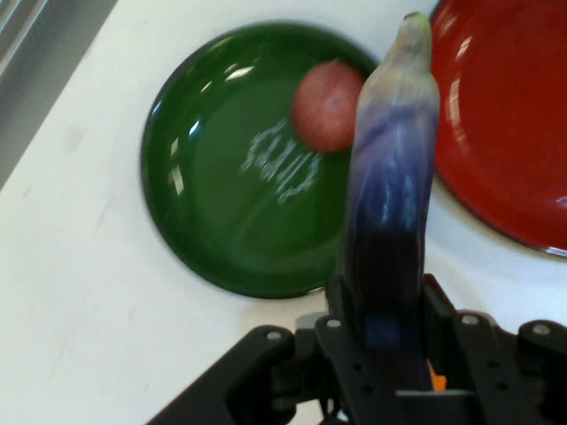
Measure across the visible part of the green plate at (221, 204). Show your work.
Real size ≈ 21.8 cm
Edges: (222, 288), (274, 22)
Size in pixels = √((274 - 222)² + (288 - 22)²) = 271 px
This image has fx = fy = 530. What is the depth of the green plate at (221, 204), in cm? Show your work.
Depth = focal length × real size / size in pixels = 530 × 21.8 / 271 = 42.6 cm
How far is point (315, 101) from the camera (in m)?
0.388
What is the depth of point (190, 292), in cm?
45.5
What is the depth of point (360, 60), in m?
0.406
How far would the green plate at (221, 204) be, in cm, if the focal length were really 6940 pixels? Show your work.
Depth = focal length × real size / size in pixels = 6940 × 21.8 / 271 = 558.3 cm
